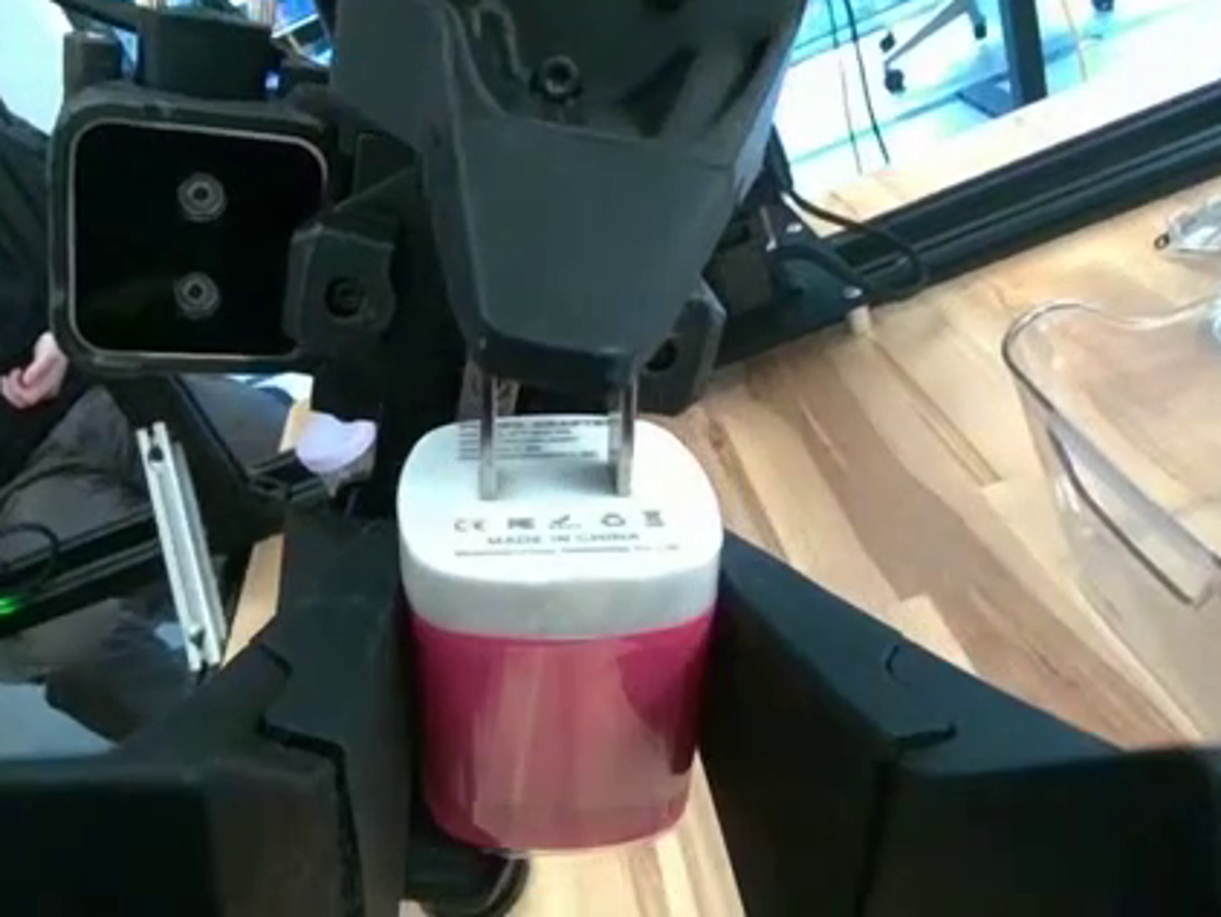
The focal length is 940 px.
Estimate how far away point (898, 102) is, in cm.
275.9
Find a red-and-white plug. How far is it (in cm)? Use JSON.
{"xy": [559, 643], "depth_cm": 8.5}
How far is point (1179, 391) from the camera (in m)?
0.41
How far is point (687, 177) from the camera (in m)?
0.10
